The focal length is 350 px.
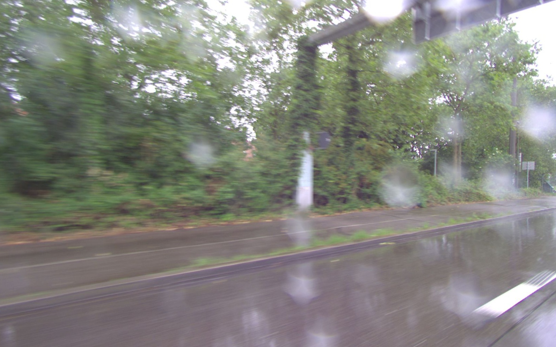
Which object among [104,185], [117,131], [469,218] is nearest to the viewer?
[104,185]

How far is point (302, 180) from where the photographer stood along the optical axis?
12422 mm

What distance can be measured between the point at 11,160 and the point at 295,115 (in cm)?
825

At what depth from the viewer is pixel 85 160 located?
28.2 ft

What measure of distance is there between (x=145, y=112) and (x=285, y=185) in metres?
5.19

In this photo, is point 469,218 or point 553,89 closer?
point 469,218

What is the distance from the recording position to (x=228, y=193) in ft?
33.3

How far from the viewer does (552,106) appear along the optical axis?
3952cm

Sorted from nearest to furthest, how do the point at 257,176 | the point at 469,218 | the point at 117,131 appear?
the point at 117,131, the point at 257,176, the point at 469,218

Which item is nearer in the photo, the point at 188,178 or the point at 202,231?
the point at 202,231

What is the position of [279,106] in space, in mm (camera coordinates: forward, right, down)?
(19747, 91, -3687)

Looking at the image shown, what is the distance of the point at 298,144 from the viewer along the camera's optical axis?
12433mm

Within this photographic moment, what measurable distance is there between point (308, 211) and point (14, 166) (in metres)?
8.51

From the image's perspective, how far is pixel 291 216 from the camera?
1167 centimetres

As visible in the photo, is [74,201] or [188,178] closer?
[74,201]

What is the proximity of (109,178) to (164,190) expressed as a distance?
1.32 m

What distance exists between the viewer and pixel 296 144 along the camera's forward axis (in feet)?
41.0

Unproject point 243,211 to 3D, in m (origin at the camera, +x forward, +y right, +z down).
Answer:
(10.79, -1.06, 1.14)

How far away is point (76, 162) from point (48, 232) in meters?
2.52

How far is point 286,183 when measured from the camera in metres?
12.5

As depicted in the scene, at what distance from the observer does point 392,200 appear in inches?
607

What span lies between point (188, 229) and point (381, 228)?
502 centimetres

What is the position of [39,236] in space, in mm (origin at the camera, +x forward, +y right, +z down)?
(7325, -4894, 1242)
